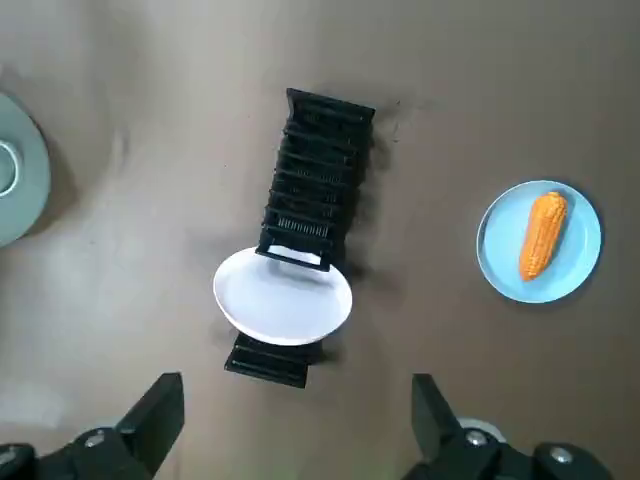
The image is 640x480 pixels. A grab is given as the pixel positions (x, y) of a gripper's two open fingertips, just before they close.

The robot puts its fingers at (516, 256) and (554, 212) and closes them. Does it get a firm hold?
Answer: No

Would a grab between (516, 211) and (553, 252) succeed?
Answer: Yes

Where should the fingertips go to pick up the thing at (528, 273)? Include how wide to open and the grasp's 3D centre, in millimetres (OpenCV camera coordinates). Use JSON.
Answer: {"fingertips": [[508, 228], [562, 241]], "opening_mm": 85, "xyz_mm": [322, -10, 579]}

